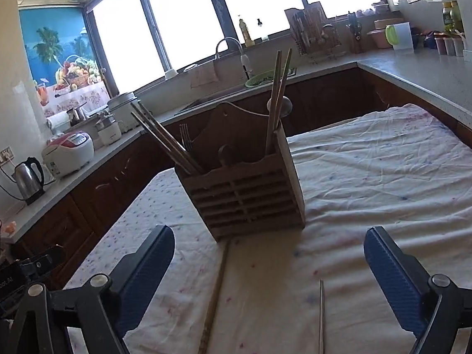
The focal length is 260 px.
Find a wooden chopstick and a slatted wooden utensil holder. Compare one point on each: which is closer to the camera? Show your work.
Wooden chopstick: at (212, 307), depth ≈ 25.2 cm
Slatted wooden utensil holder: at (256, 194), depth ≈ 32.7 cm
Compare the depths: 25.2 < 32.7
Closer to the camera: wooden chopstick
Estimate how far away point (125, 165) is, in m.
1.37
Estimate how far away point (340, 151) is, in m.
0.50
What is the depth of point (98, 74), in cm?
200.9
